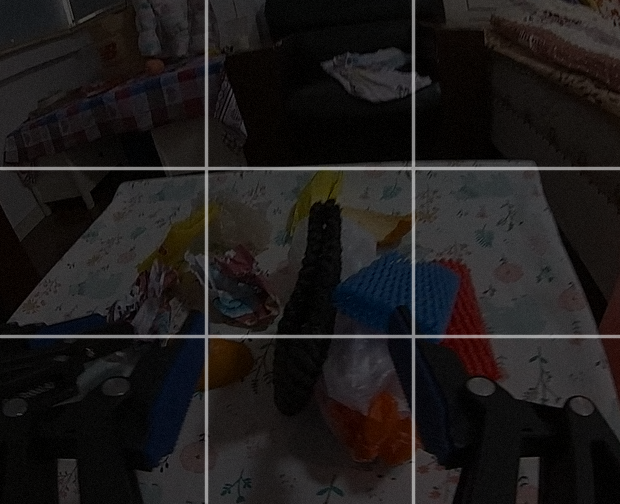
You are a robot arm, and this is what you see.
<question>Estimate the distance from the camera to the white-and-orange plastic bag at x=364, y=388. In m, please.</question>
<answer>0.146 metres</answer>
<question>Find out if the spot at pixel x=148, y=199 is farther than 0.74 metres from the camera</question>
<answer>no</answer>
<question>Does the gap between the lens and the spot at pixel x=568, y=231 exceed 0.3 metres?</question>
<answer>yes</answer>
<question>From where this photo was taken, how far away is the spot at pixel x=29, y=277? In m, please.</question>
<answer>0.877 metres</answer>
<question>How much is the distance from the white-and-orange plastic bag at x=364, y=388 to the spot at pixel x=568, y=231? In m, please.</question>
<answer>0.894 metres</answer>
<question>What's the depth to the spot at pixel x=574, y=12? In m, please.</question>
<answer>0.926 metres</answer>
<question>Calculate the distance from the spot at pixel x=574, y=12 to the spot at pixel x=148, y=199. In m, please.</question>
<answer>1.597 metres</answer>
